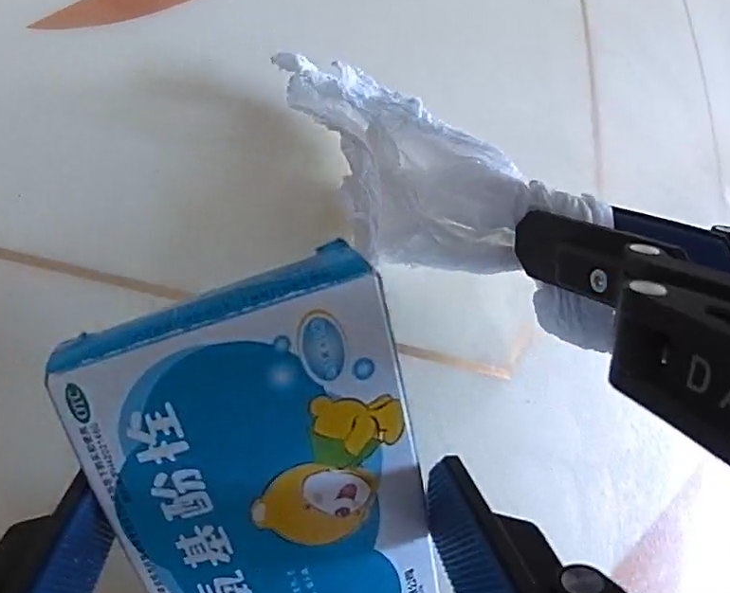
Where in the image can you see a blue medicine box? (249, 484)
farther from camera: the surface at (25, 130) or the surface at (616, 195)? The surface at (616, 195)
